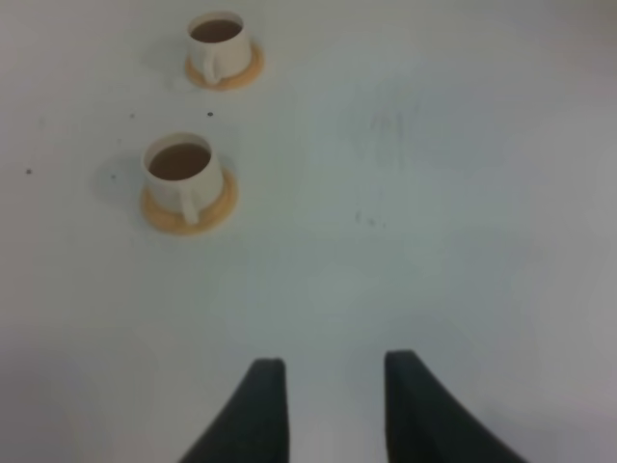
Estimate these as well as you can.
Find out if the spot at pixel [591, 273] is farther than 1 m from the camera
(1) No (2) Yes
(1)
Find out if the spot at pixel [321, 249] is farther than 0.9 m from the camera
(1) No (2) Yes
(1)
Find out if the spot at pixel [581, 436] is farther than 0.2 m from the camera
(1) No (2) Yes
(2)
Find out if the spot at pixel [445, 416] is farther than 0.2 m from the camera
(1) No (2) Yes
(1)
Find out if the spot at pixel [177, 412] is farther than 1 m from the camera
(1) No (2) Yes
(1)
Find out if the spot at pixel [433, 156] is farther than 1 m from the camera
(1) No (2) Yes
(1)
